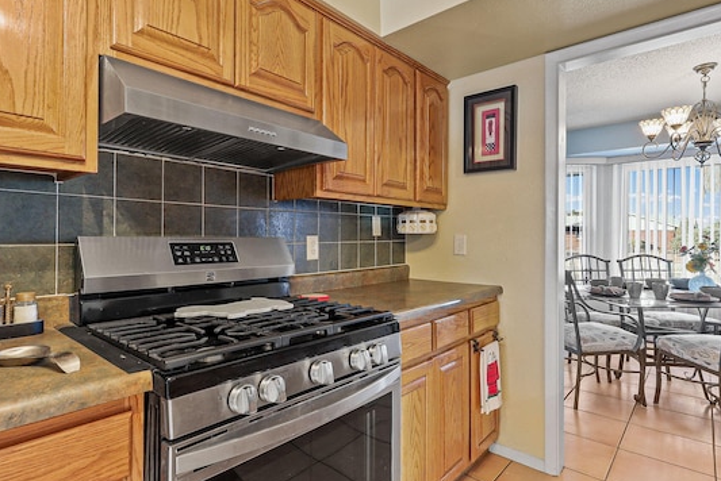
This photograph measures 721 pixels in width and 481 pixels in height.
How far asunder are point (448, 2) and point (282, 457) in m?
1.74

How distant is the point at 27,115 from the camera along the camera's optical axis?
0.97 meters

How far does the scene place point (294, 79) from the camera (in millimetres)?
1572

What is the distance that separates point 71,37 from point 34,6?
89 millimetres

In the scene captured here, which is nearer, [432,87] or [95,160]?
[95,160]

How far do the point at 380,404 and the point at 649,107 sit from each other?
13.4ft

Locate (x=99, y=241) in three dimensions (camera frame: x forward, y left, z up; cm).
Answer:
(131, 83, 0)

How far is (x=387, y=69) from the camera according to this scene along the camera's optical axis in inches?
79.5

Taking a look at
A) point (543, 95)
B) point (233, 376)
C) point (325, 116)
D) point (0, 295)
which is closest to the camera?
point (233, 376)

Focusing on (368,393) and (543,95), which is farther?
(543,95)

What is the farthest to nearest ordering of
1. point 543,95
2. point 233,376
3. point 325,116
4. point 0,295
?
point 543,95 > point 325,116 > point 0,295 > point 233,376

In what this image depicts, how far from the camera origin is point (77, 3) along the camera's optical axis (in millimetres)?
1050

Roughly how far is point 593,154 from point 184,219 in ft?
15.3

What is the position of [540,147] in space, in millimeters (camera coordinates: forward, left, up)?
(2089, -904, 467)

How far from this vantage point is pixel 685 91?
3.49 meters

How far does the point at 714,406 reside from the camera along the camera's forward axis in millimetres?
2862

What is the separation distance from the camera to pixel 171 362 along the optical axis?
87cm

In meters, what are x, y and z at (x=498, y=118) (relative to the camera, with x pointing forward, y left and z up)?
(2.24, -0.74, 0.66)

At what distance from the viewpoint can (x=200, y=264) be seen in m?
1.53

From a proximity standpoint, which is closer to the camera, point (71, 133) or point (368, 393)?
point (71, 133)

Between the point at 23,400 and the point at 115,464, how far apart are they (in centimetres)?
22

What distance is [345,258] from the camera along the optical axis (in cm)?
223

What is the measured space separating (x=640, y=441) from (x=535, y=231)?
1.42 meters
